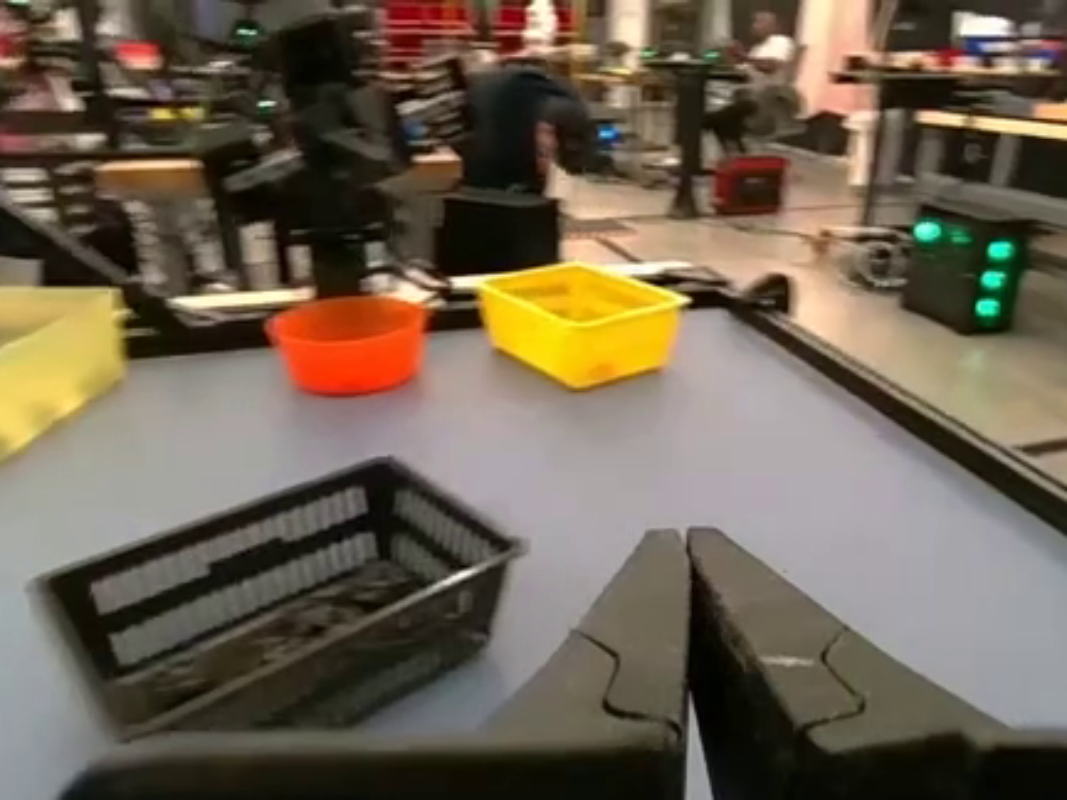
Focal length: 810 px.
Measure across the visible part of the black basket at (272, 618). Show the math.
Physical span: about 15.3 cm
Edge pixels: (86, 688), (512, 538)
Span in the image = sqrt((512 - 86)^2 + (688 - 538)^2) = 452 px
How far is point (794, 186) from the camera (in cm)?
516.9
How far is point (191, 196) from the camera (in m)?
1.904
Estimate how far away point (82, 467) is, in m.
0.497
